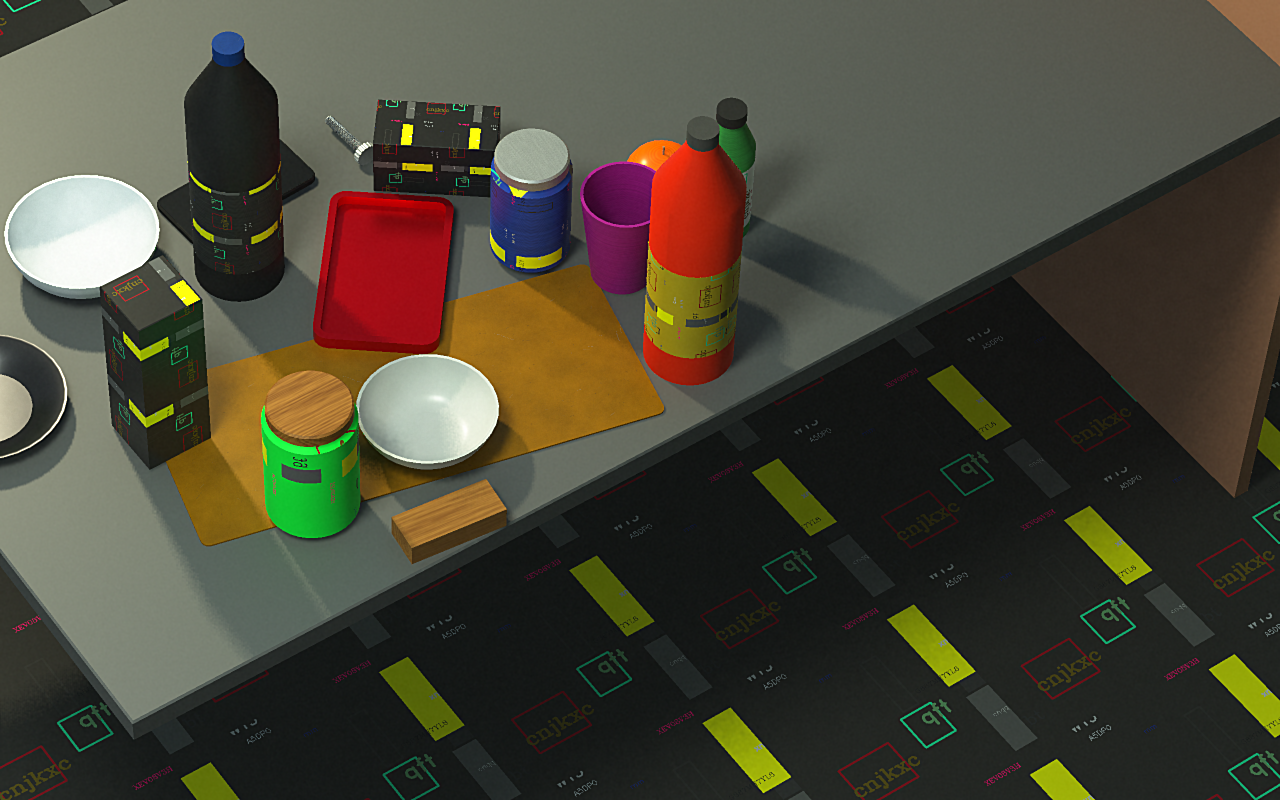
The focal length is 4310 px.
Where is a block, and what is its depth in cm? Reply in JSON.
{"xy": [449, 521], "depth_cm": 399.6}
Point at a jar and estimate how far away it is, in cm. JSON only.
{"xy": [531, 200], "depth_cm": 414.1}
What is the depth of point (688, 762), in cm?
464.4
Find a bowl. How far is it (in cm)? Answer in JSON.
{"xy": [81, 234], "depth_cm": 423.6}
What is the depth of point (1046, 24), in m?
4.480
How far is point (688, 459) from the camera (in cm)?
491.7
